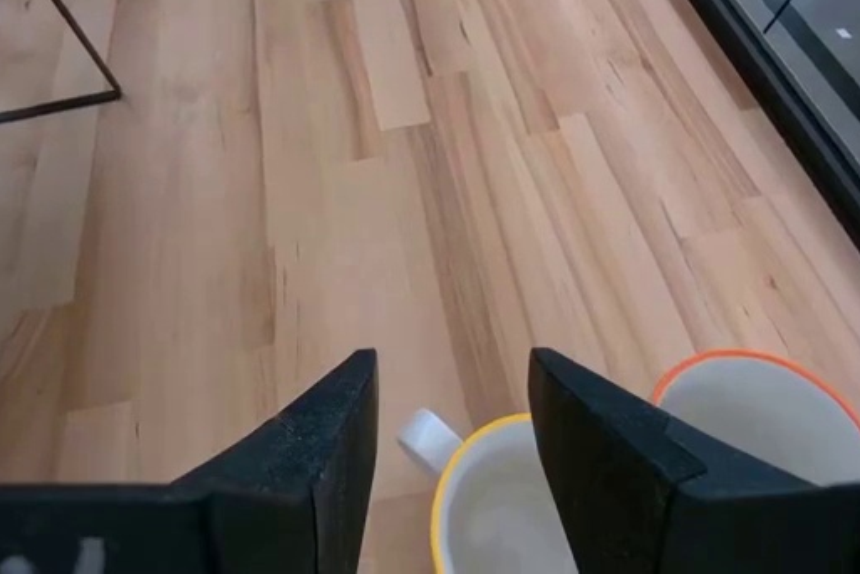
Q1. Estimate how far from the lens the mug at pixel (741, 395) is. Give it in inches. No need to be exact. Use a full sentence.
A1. The image puts the mug at pixel (741, 395) at a depth of 9 in.

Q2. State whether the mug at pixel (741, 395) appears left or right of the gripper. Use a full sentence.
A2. To reach the mug at pixel (741, 395), the hand has to go right.

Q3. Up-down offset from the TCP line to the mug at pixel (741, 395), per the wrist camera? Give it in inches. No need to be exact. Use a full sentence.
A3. In the wrist camera image, the vertical offset of the mug at pixel (741, 395) from the gripper's pointing line is 3 in down.

